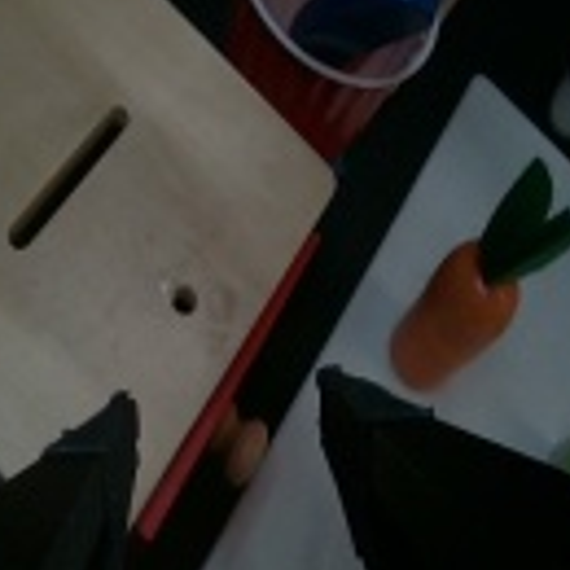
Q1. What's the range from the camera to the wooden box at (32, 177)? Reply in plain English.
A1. The wooden box at (32, 177) sits about 0.233 metres away.

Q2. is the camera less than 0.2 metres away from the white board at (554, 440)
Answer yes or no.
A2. no

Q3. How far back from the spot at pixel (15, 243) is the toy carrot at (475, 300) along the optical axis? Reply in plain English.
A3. Estimated 0.091 metres.

